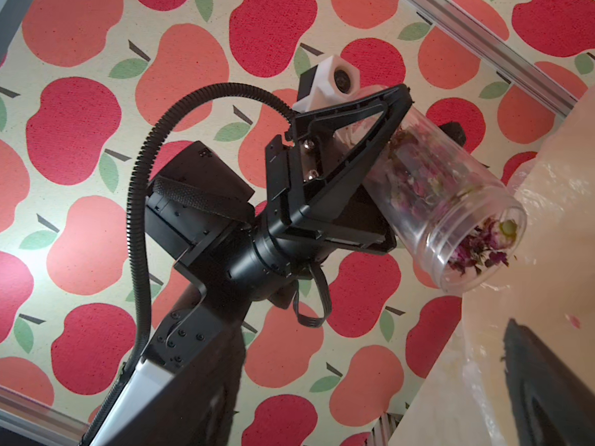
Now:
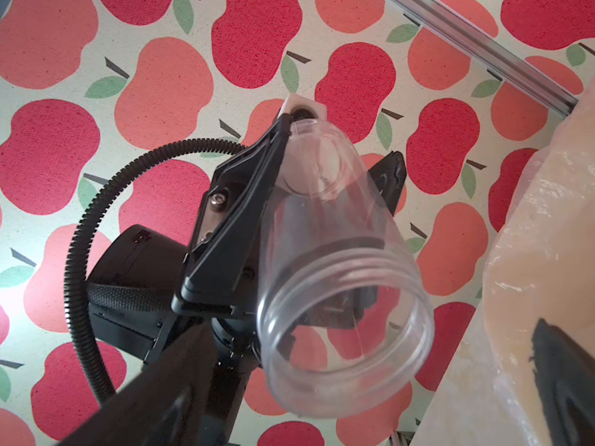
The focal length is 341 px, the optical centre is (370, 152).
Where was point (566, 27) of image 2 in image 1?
[575, 36]
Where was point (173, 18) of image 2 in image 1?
[194, 5]
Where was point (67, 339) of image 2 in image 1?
[85, 299]
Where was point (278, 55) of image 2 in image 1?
[292, 46]
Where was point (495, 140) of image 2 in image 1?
[500, 142]
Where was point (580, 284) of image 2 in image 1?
[552, 288]
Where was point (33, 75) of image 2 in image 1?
[62, 54]
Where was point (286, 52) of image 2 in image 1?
[300, 44]
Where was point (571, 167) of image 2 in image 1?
[554, 180]
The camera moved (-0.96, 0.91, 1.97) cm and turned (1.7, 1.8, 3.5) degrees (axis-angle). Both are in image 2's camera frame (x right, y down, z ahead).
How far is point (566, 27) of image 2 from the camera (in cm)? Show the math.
Match in image 1: (575, 36)
Lens distortion: small, but non-square pixels can throw off triangulation
Estimated depth ≈ 51.4 cm
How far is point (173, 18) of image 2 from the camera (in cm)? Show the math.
Match in image 1: (194, 5)
Lens distortion: small, but non-square pixels can throw off triangulation
Estimated depth ≈ 60.0 cm
